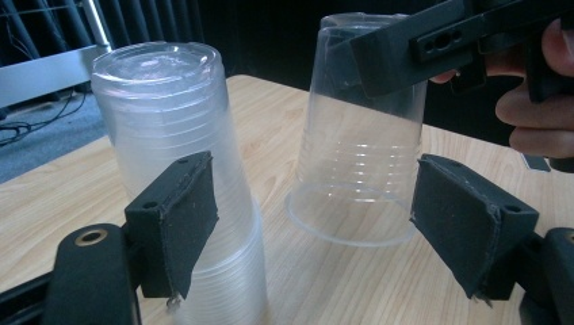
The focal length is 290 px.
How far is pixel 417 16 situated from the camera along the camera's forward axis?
0.334ft

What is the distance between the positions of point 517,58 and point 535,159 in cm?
28.3

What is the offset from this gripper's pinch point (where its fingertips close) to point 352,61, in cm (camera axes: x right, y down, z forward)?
(1.6, -4.7, 0.3)

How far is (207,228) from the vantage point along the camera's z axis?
0.312ft

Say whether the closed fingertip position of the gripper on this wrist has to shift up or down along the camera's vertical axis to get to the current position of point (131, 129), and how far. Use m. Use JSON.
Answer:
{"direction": "up", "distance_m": 0.020}

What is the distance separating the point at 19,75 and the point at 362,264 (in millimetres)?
1671

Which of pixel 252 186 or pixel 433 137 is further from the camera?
pixel 433 137

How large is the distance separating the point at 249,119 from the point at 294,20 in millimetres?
1033

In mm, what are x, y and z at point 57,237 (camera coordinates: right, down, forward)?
(-216, 70, 274)

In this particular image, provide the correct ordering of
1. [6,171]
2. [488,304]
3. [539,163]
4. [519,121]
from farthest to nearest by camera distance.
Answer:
[6,171]
[539,163]
[488,304]
[519,121]

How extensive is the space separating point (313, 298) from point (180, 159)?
0.169 m

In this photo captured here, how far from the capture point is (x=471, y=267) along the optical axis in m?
0.075

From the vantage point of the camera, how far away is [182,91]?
106 mm

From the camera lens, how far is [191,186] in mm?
82

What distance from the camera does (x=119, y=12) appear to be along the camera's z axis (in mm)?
1897

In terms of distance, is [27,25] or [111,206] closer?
[111,206]

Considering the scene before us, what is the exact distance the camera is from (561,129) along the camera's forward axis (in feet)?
0.482

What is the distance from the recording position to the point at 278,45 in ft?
4.676

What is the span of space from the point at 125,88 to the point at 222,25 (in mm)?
1391

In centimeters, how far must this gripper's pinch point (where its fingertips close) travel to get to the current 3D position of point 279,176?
23.1

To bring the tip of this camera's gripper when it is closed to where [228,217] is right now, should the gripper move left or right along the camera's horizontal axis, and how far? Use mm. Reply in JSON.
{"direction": "left", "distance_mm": 38}

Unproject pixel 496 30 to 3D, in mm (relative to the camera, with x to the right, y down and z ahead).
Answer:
(72, -46, 100)

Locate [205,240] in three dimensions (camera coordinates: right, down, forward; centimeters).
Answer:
(-2.6, 2.4, 9.2)

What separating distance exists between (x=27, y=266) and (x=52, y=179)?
12.5cm

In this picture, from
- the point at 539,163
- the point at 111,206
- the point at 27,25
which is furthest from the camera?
the point at 27,25

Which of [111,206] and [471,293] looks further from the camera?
[111,206]

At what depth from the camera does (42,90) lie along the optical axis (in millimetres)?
1367
